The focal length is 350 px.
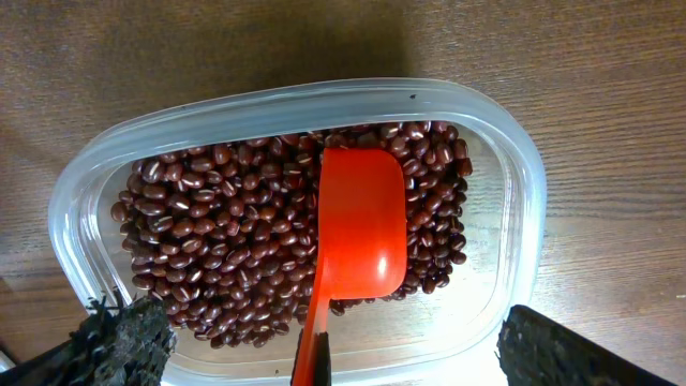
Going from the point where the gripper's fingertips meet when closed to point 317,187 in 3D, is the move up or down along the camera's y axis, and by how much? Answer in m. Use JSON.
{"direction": "up", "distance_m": 0.037}

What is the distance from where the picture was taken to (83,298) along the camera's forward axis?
4.76 inches

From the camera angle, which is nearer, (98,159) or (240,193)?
(98,159)

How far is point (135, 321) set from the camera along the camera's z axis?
0.08 meters

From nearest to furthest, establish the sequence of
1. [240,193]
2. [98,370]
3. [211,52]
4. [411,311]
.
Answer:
[98,370] < [240,193] < [211,52] < [411,311]

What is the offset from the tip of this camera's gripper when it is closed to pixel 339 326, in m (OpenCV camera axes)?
(0.000, 0.054, 0.135)

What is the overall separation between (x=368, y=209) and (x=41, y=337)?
252 millimetres

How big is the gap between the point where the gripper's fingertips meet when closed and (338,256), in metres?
0.02

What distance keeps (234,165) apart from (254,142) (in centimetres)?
1.2

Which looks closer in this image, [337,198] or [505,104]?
[337,198]

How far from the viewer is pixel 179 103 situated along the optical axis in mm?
166

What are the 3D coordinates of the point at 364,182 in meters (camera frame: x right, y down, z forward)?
(0.008, -0.003, 0.116)

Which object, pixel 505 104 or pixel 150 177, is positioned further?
pixel 505 104

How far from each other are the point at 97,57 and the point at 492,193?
20.7 cm

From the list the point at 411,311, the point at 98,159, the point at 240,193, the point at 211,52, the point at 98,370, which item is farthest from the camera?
the point at 411,311

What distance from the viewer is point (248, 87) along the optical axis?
0.16 m

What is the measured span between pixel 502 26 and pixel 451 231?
9.5 cm

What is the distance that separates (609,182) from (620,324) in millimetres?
116

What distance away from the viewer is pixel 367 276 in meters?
0.11

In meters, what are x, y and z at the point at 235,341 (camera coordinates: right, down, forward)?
(-0.046, 0.065, 0.152)

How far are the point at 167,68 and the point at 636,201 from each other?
0.26 m

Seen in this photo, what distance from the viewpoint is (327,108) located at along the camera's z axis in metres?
0.10

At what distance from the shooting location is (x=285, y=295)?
145 mm

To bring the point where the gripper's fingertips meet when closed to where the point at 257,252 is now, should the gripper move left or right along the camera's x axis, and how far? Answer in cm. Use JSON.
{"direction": "left", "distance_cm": 3.2}

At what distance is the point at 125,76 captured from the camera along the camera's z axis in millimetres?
160

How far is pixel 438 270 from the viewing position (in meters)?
0.15

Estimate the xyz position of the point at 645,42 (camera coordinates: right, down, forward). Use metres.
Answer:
(0.142, -0.070, 0.161)
